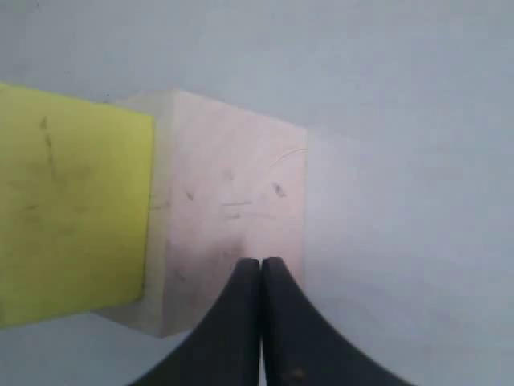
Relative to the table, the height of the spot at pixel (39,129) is 11.4 cm.
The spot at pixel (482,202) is 0.0 cm above the table.
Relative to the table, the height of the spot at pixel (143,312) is 7.9 cm.
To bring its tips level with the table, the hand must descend 6.0 cm.
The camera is 15.5 cm above the table.
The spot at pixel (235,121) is 5.0 cm above the table.
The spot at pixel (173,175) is 7.6 cm above the table.
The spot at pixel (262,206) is 3.2 cm above the table.
